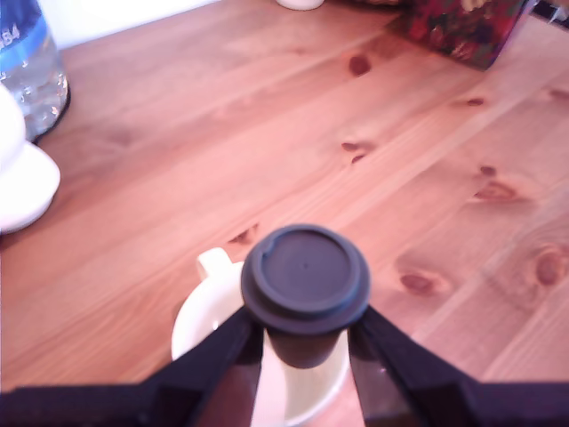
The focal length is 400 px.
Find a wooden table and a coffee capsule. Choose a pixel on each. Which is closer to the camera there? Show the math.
Wooden table: at (426, 132), depth ~ 40.5 cm
Coffee capsule: at (305, 278), depth ~ 10.8 cm
Depths: 10.8 < 40.5
Closer: coffee capsule
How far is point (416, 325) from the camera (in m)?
0.279
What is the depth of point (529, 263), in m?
0.316
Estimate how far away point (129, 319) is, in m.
0.268
